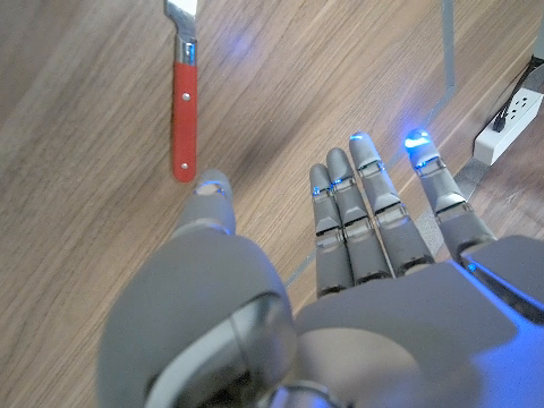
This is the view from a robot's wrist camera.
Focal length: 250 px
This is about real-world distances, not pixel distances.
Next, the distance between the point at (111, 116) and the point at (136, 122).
0.6 in
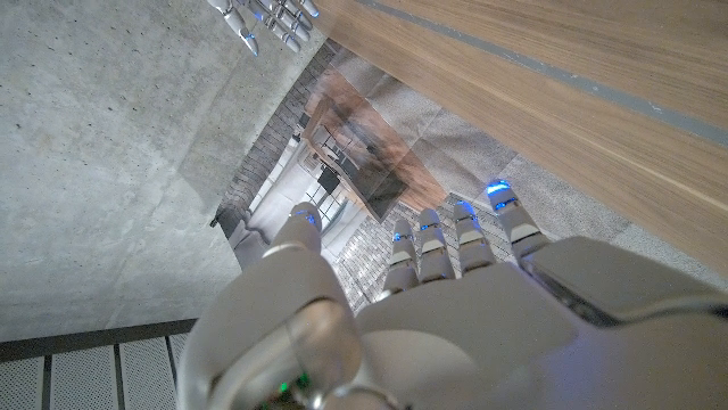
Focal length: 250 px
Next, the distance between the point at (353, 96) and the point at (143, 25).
23.6 in
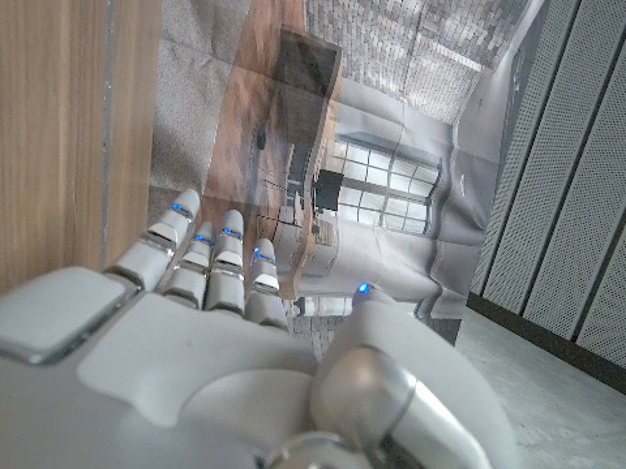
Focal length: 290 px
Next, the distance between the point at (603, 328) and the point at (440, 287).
34.0 in
